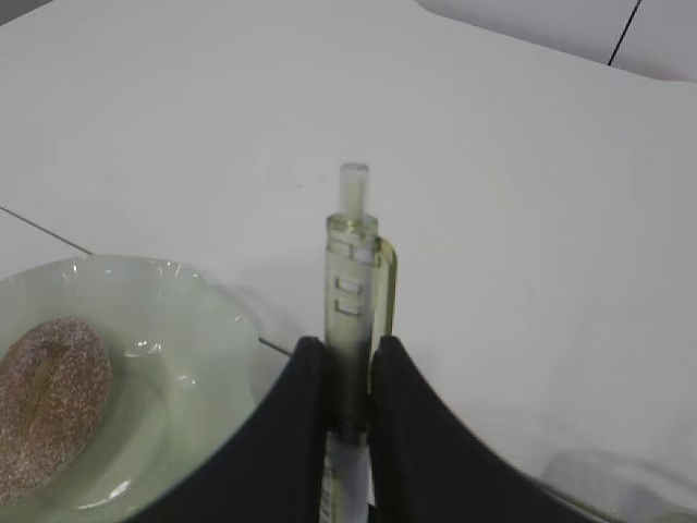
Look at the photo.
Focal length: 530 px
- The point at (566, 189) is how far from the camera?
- About 53.4 cm.
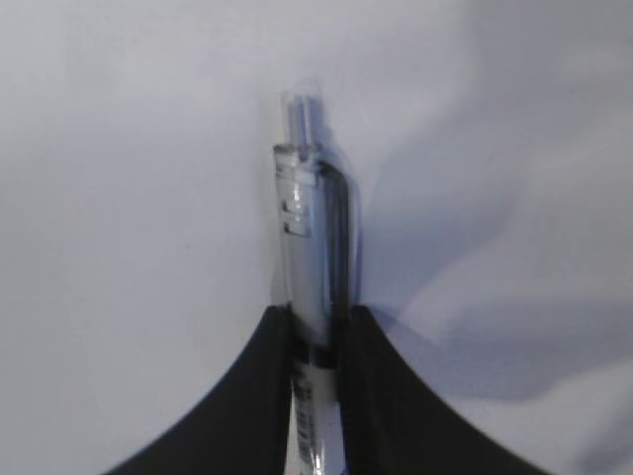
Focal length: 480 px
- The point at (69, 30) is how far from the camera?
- About 10.8 cm.
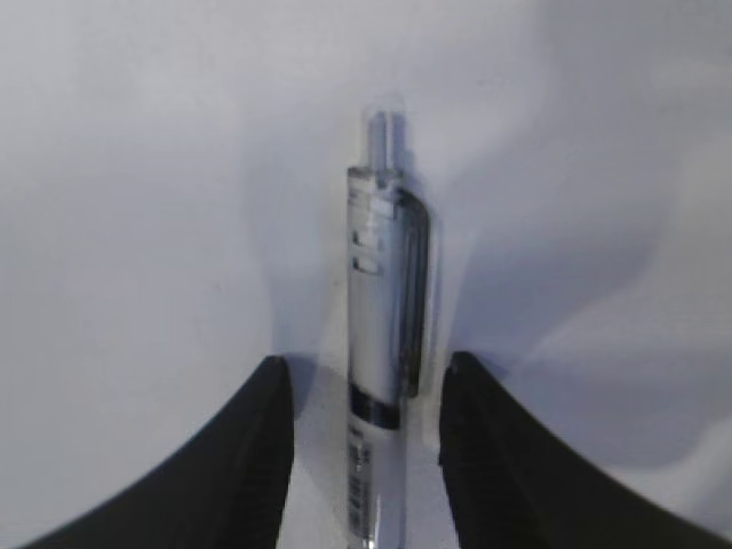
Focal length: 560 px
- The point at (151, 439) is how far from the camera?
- About 13.0 cm.
